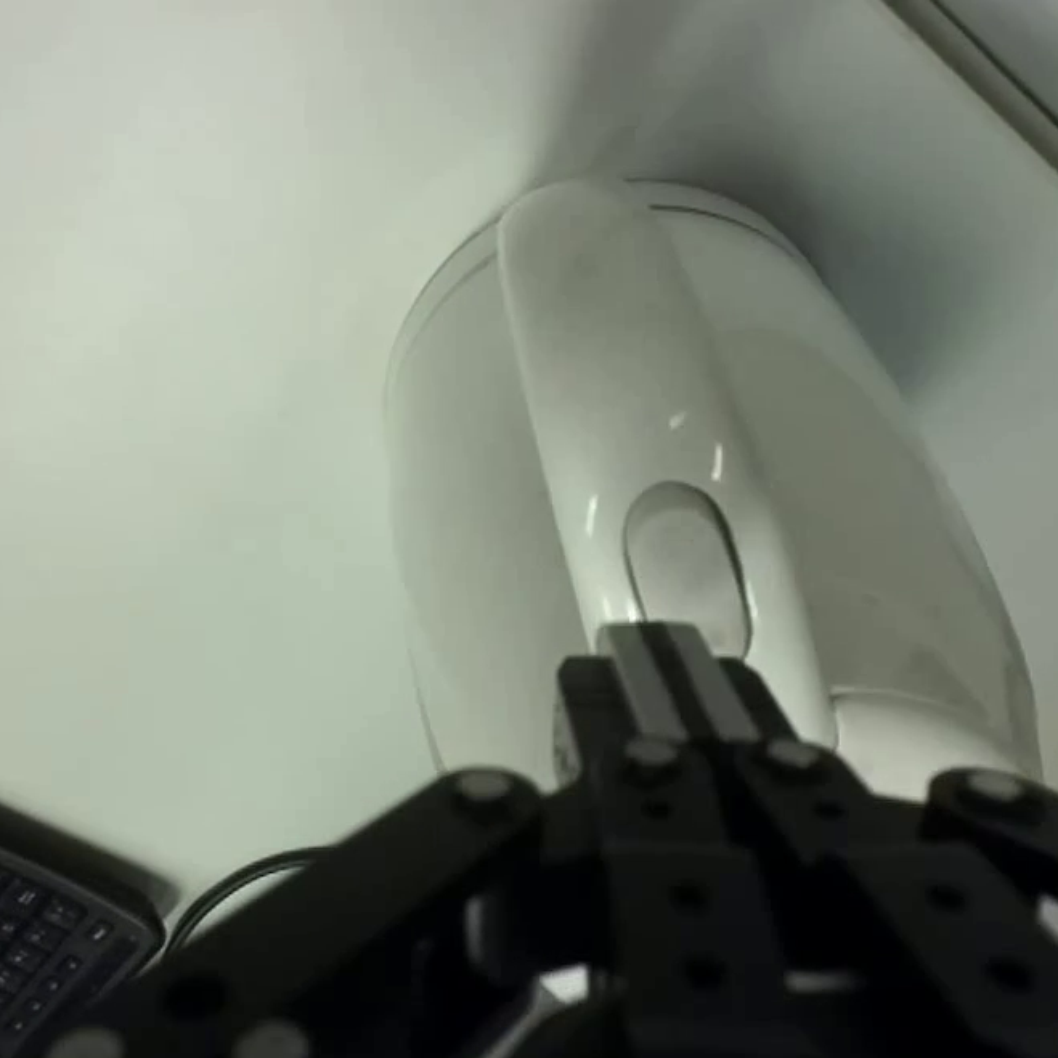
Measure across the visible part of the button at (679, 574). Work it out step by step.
Actual size ≈ 1.7 cm
Opposite edges: (631, 584), (740, 562)
Size in pixels = √((740 - 631)² + (584 - 562)²) = 111 px
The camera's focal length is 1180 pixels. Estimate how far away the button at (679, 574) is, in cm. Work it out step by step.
Depth = focal length × actual size / size in pixels = 1180 × 1.7 / 111 = 18.1 cm
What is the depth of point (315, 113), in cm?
36.0
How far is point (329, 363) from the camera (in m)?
0.407
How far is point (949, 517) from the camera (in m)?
0.253
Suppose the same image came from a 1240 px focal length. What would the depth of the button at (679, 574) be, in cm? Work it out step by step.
Depth = focal length × actual size / size in pixels = 1240 × 1.7 / 111 = 19.0 cm
